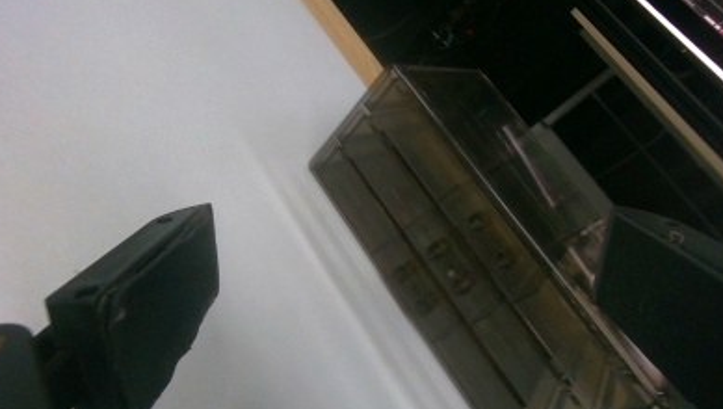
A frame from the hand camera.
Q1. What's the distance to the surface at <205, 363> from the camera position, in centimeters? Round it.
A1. 19

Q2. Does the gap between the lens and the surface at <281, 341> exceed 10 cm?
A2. Yes

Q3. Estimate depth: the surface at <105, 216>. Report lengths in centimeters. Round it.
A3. 20

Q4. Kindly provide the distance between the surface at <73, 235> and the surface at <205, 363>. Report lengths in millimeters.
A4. 86

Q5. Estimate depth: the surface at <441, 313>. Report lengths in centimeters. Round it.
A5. 26

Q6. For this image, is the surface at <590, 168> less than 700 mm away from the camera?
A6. No

